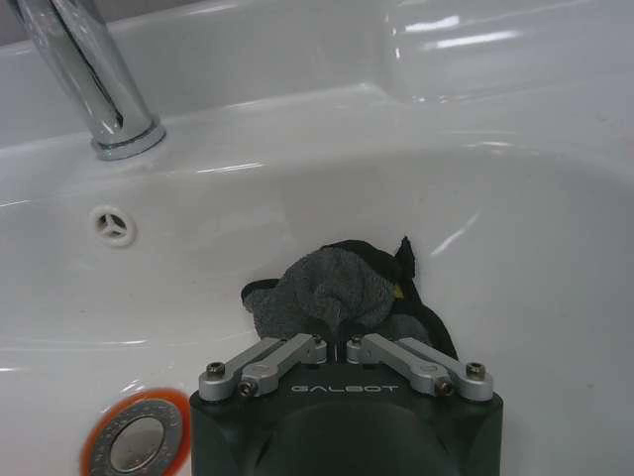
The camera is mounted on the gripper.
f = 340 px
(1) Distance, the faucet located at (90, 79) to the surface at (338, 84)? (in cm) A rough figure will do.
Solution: ~17 centimeters
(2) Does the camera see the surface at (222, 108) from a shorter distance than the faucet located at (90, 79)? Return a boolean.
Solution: false
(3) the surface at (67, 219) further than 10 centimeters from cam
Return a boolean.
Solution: true
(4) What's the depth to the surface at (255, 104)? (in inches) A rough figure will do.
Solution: ~10 inches
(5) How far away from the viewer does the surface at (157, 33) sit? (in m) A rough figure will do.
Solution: ~0.22 meters
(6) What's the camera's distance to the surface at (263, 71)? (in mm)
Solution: ~249 millimeters
